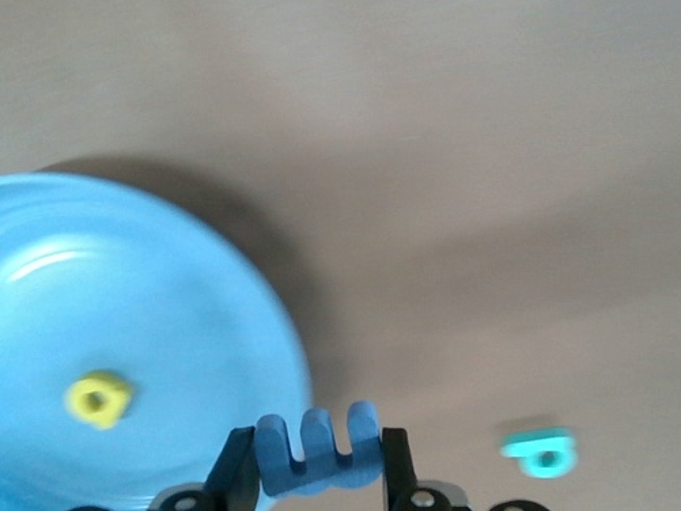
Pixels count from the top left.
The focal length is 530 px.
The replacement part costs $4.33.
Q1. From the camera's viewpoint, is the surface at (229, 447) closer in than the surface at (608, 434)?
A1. yes

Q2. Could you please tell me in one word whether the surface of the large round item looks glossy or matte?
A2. Glossy

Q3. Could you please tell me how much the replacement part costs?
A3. The replacement part costs $4.33.

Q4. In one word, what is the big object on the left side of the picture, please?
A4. Plate

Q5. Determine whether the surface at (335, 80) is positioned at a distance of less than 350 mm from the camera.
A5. yes

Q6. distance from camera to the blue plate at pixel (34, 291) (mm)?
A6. approximately 239 mm

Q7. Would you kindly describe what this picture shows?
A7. A gripper holds a blue piece with wavy prongs above a pale surface, with a yellow piece lying in a blue dish on the left and a turquoise piece on the right.

